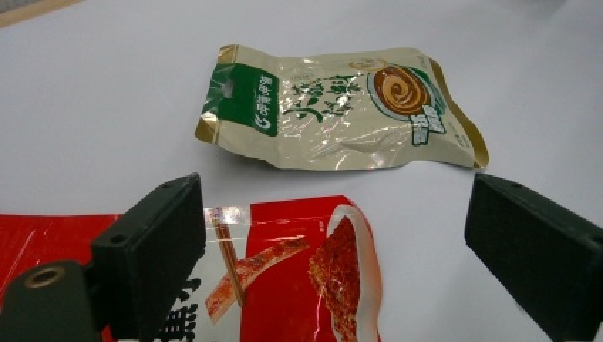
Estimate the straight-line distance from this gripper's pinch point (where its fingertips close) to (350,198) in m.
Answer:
0.072

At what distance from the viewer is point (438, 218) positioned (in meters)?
0.175

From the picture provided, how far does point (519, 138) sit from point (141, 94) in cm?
27.7

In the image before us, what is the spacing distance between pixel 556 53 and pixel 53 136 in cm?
40.8

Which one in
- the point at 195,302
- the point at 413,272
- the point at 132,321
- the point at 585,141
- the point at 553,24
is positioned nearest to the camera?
the point at 132,321

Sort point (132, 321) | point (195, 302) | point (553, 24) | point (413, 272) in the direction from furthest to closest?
point (553, 24) → point (413, 272) → point (195, 302) → point (132, 321)

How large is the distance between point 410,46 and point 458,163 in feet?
0.443

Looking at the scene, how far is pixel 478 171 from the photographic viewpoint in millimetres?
193

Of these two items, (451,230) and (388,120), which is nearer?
(451,230)

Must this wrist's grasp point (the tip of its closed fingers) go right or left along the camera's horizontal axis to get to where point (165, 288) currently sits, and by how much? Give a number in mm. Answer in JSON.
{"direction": "left", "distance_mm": 43}

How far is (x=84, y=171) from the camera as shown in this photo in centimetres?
19.4

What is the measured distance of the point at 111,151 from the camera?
20.4 centimetres

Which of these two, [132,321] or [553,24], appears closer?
[132,321]

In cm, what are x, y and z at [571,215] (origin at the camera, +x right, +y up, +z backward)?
(6.0, -1.0, -6.8)

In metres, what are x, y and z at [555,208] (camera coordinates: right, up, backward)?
(0.059, -0.009, -0.072)

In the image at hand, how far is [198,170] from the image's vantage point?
0.194 m

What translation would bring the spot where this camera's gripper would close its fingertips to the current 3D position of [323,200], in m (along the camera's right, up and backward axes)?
(0.002, -0.008, -0.053)

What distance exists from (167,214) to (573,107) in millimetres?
287

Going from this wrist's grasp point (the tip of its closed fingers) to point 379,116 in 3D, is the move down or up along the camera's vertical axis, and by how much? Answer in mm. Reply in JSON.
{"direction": "up", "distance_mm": 43}

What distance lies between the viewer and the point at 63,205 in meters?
0.179

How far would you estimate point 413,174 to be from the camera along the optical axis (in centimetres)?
19.2

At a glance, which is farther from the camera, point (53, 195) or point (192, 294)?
point (53, 195)

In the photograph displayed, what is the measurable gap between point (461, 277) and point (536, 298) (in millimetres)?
91

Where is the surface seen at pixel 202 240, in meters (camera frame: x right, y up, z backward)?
(-0.031, -0.022, -0.097)

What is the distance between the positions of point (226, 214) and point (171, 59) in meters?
0.172

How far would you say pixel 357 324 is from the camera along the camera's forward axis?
0.131 meters

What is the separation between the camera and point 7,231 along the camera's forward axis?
15.8 centimetres
